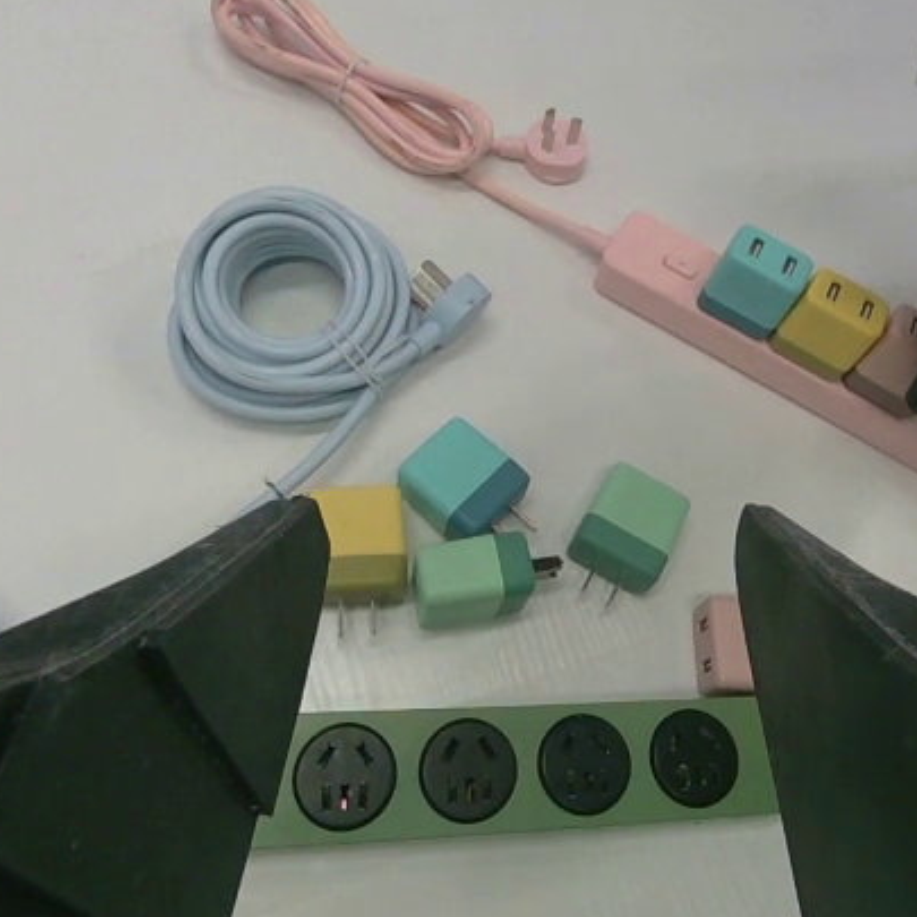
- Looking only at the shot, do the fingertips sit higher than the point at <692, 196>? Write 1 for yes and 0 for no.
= 0
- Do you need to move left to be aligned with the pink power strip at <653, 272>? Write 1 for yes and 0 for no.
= 0
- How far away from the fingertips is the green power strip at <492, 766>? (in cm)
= 21.4
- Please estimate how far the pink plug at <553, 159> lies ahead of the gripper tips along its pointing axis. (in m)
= 0.341
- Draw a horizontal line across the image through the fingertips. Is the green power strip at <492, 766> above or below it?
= below
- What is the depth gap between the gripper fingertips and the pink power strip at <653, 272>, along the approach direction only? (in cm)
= 26.4
